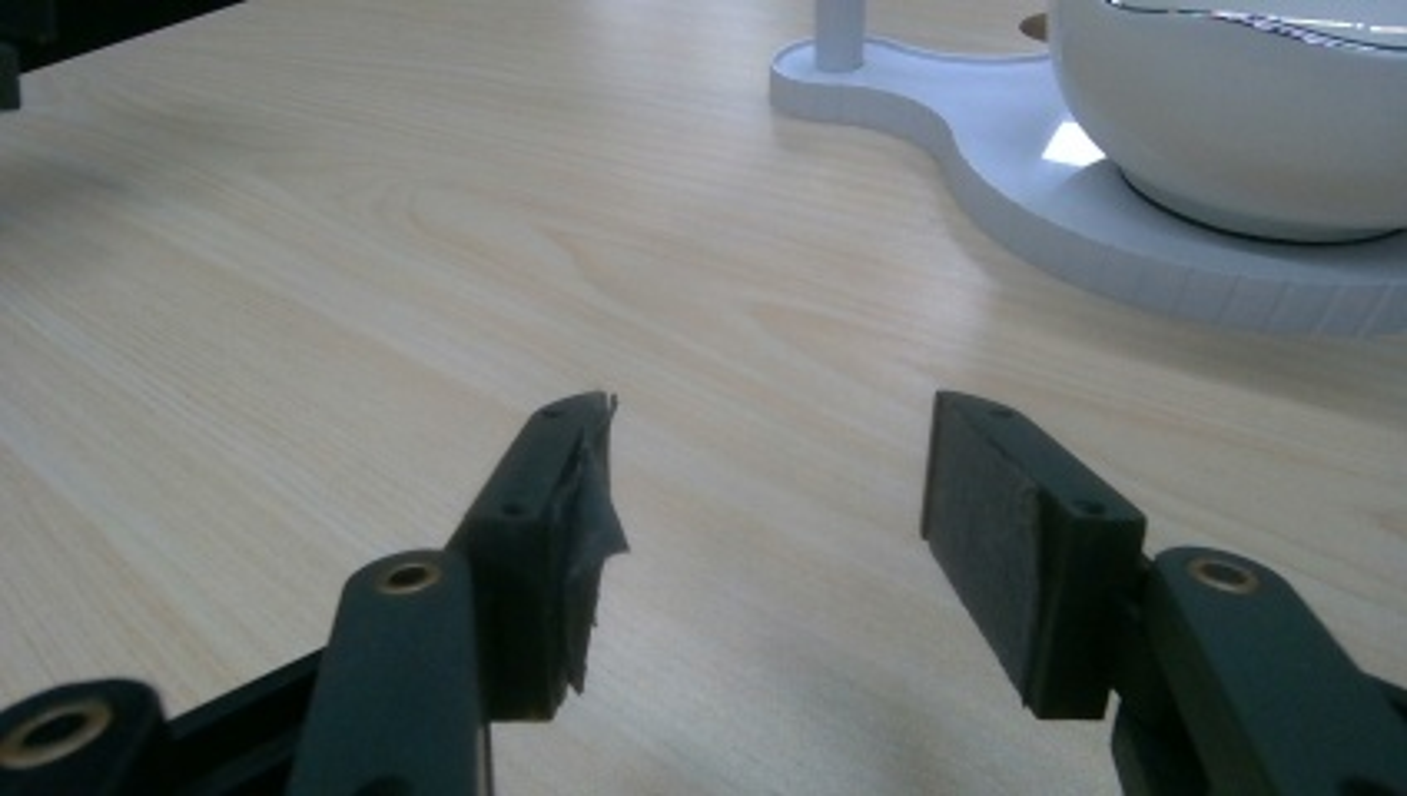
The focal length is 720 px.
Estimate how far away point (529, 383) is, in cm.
19.7
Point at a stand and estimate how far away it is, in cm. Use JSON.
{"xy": [997, 140], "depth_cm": 24.0}
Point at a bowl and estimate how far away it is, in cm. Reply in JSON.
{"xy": [1246, 114], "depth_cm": 15.6}
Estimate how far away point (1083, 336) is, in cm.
18.8
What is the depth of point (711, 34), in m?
0.383
